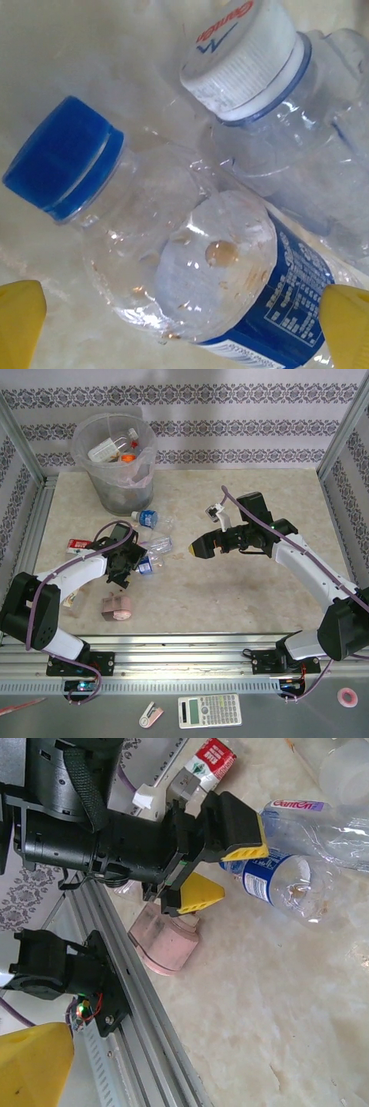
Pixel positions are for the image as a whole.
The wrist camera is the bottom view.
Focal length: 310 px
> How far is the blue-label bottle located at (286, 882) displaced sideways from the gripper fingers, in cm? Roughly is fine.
Right 6 cm
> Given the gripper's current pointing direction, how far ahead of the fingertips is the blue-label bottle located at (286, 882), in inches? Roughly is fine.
8 in
